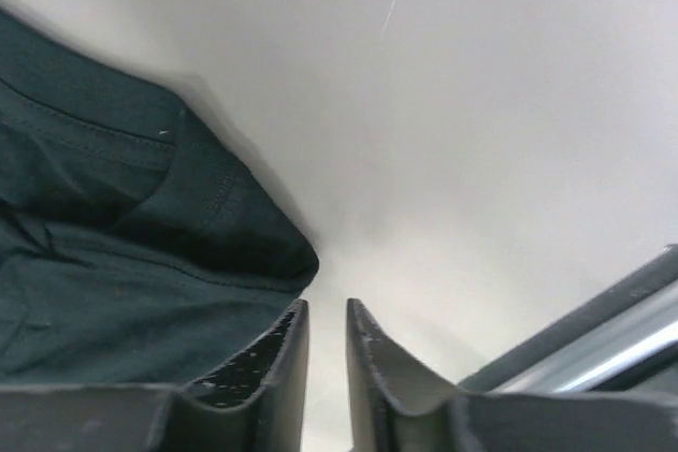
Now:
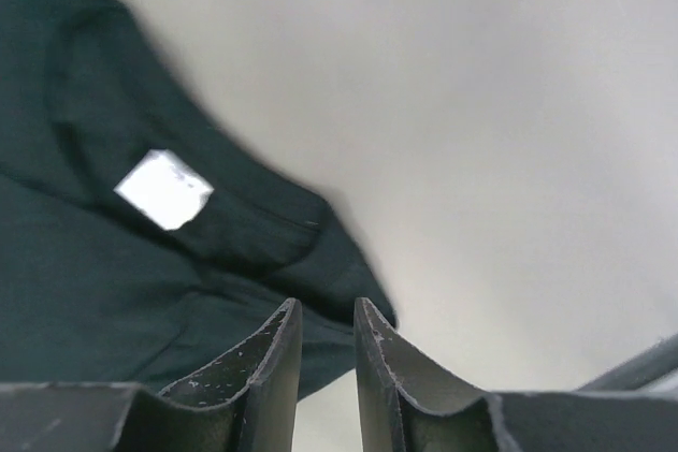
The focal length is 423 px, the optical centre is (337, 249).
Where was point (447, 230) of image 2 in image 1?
[366, 120]
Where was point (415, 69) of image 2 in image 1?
out of view
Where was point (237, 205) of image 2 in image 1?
[41, 118]
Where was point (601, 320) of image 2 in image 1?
[590, 227]
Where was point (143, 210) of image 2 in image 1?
out of view
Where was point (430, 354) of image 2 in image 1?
[369, 297]
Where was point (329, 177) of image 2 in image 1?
[173, 56]
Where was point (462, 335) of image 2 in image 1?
[407, 268]
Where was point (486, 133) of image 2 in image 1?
out of view
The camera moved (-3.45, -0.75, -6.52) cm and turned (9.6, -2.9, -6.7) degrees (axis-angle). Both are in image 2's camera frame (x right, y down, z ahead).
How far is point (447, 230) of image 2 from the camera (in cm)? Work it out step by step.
Same point in image 1: (366, 120)
Lens distortion: small
Without the rotation = (366, 120) rotated by (-9.6, 2.9, 6.7) degrees = (397, 199)
Shift in x = 397 - 447 = -50 px
Pixels from centre = 397 - 337 = 60 px
Depth = (focal length * move right - pixels from centre * move ahead) / shift = (423 * (-3.45) - 60 * (-6.52)) / (-50) = (-1459.35 - (-391.2)) / (-50) = -1068.15 / (-50) = 21.4 cm
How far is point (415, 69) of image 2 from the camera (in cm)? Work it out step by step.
Same point in image 1: out of view, so can't triangulate
Estimated depth ~ 18.5 cm
